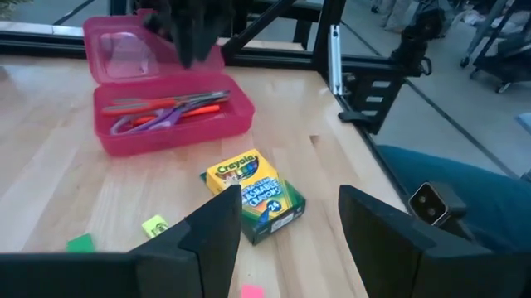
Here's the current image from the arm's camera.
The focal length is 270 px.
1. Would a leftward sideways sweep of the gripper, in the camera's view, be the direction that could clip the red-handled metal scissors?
yes
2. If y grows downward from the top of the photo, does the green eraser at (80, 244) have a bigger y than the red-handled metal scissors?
yes
